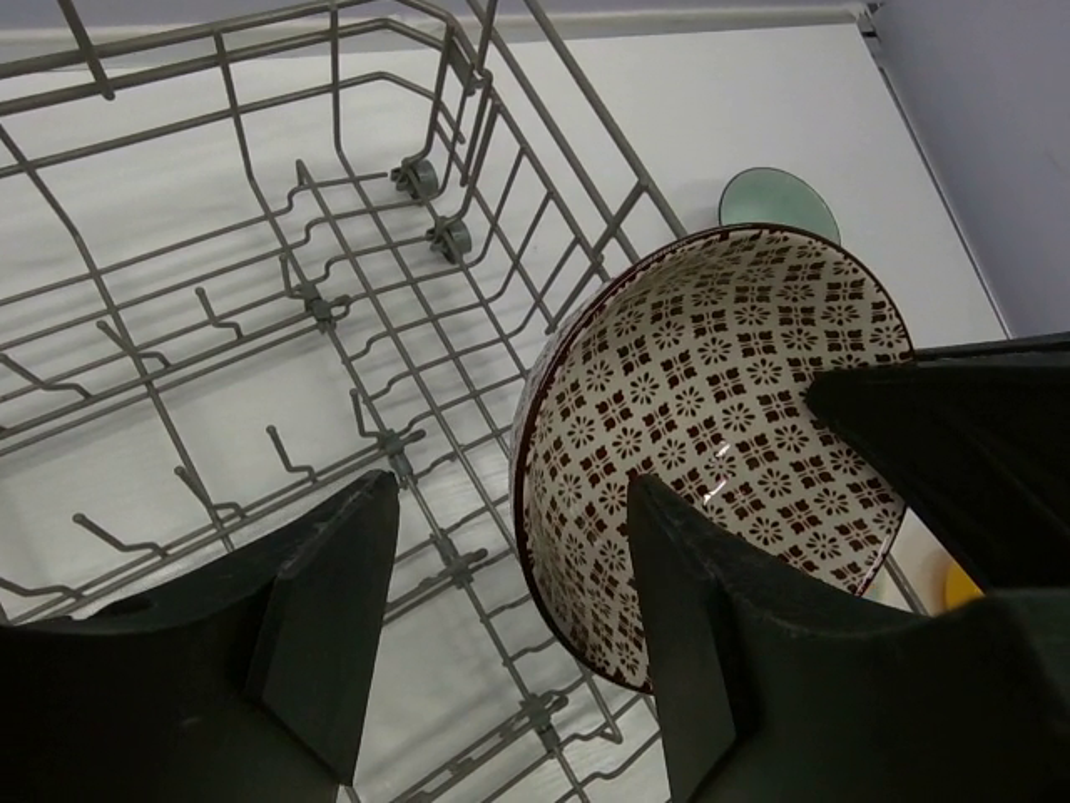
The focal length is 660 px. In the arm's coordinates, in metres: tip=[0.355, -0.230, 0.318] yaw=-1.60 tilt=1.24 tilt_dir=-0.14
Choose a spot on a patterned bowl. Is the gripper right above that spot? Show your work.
Patterned bowl: pixel (677, 377)
Going straight down, the gripper lands at: (514, 482)
Gap right in the picture ≈ 0.053 m
Gap up in the picture ≈ 0.038 m
Picture right, in the arm's axes = (cos(yaw), sin(yaw)) = (cos(-1.60), sin(-1.60)) = (-0.029, -1.000)
Picture up, in the arm's axes = (-sin(yaw), cos(yaw)) = (1.000, -0.029)
Move = gap right × picture right + gap up × picture up = 0.053 × (-0.029, -1.000) + 0.038 × (1.000, -0.029) = (0.036, -0.054) m
Goal = tip + move = (0.355, -0.230) + (0.036, -0.054) = (0.391, -0.284) m
Length of the move = √(0.036² + (-0.054)²) = 0.065 m
Lined up (within 0.02 m)? 0.065 ≥ 0.02, so no
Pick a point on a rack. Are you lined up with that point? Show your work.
Rack: pixel (407, 283)
Going straight down, the gripper lands at: (514, 482)
Gap right in the picture ≈ -0.010 m
Gap up in the picture ≈ 0.196 m
Picture right, in the arm's axes = (cos(yaw), sin(yaw)) = (cos(-1.60), sin(-1.60)) = (-0.029, -1.000)
Picture up, in the arm's axes = (-sin(yaw), cos(yaw)) = (1.000, -0.029)
Move = gap right × picture right + gap up × picture up = -0.010 × (-0.029, -1.000) + 0.196 × (1.000, -0.029) = (0.196, 0.004) m
Goal = tip + move = (0.355, -0.230) + (0.196, 0.004) = (0.551, -0.226) m
Length of the move = √(0.196² + 0.004²) = 0.196 m
Lined up (within 0.02 m)? 0.196 ≥ 0.02, so no
